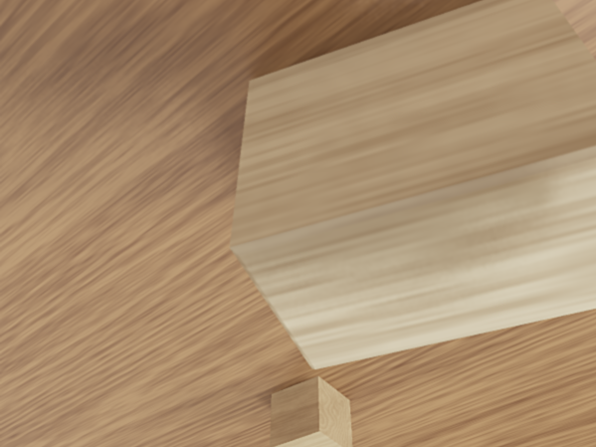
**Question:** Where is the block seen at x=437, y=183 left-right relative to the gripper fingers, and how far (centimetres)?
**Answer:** Right 3.3 cm

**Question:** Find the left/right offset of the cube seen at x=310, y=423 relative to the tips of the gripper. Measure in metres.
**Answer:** Right 0.010 m

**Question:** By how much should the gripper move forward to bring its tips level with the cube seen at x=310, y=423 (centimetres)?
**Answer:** 7.2 cm

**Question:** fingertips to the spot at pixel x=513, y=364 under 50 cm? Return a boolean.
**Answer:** True

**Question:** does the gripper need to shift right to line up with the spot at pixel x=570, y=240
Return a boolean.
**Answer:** True

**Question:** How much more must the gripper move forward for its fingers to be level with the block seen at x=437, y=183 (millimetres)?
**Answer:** 25 mm

